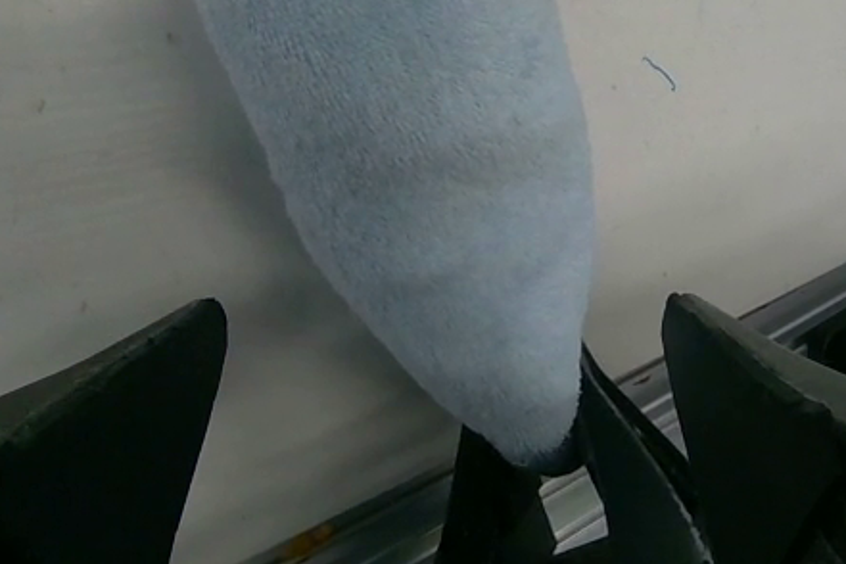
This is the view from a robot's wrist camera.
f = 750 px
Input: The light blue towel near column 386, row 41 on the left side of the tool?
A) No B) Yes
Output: B)
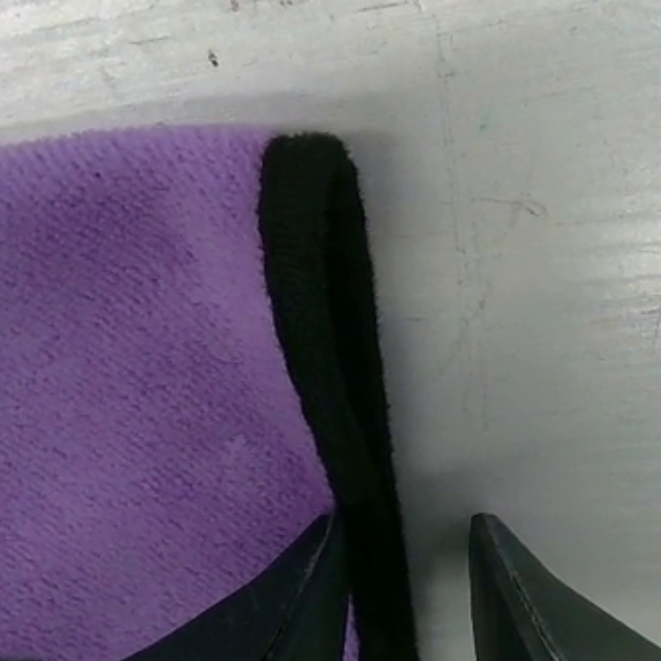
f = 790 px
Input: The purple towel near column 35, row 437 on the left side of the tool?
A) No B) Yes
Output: B)
